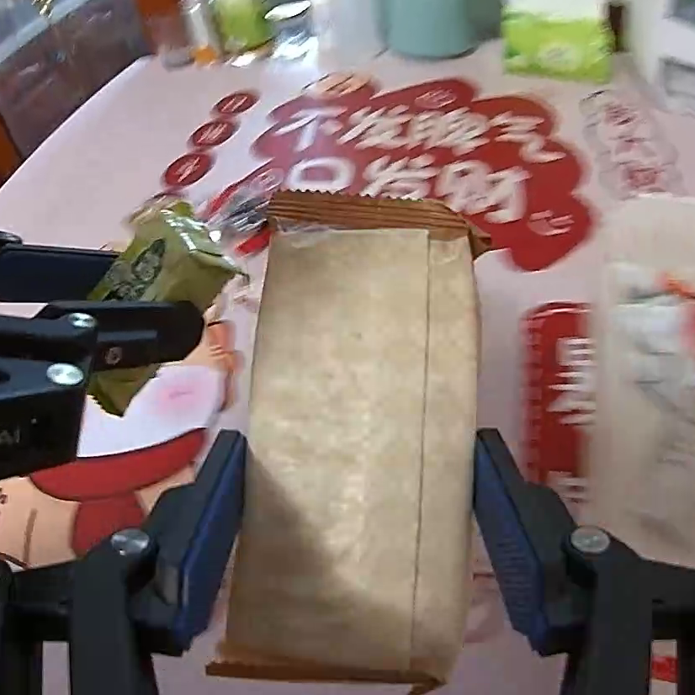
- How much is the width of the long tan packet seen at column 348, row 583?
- 4.8 centimetres
